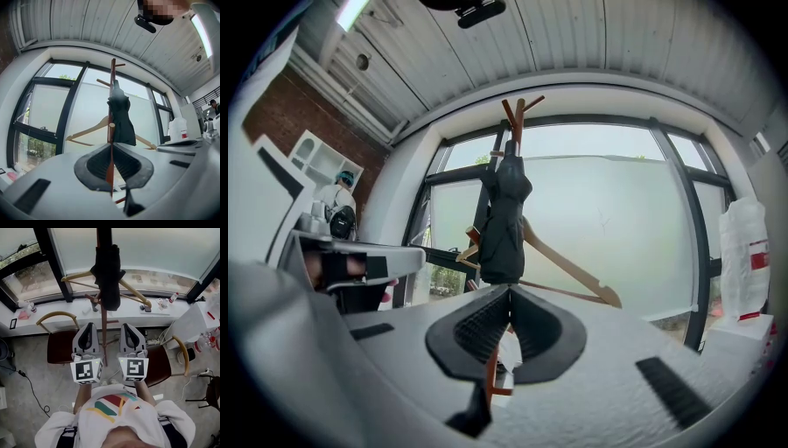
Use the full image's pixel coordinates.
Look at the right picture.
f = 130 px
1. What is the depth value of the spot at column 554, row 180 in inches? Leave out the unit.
36.8
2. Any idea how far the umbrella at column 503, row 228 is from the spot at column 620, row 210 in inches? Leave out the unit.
36.1
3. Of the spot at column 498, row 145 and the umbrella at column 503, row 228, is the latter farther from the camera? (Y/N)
N
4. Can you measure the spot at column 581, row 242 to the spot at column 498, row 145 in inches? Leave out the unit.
42.2
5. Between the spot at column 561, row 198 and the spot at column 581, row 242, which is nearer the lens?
spot at column 581, row 242
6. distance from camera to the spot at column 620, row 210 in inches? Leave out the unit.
28.4
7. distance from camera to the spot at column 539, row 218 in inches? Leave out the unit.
35.5
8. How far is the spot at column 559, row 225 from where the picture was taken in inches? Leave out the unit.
33.1
